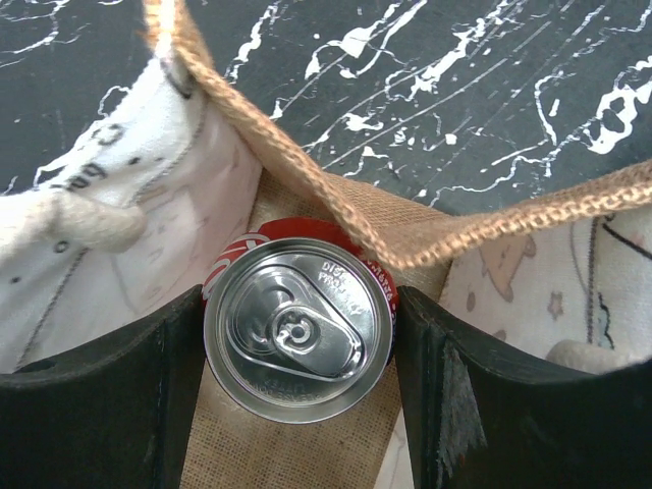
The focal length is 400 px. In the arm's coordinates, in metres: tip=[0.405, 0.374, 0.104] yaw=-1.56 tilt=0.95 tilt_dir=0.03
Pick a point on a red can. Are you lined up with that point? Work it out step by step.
Red can: at (299, 328)
Spot straight below the gripper: (305, 293)
Error right in the image ≈ 0.000 m
Error up in the image ≈ -0.008 m
Image right, in the arm's axes = (cos(yaw), sin(yaw)) = (cos(-1.56), sin(-1.56)) = (0.011, -1.000)
Image up, in the arm's axes = (-sin(yaw), cos(yaw)) = (1.000, 0.011)
Move = error right * image right + error up * image up = 0.000 * (0.011, -1.000) + (-0.008) * (1.000, 0.011) = (-0.008, 0.000) m
Target = tip + move = (0.405, 0.374) + (-0.008, 0.000) = (0.397, 0.374) m
Distance to move = sqrt((-0.008)^2 + 0.000^2) = 0.008 m
Lined up (within 0.02 m)? 0.008 < 0.02, so yes
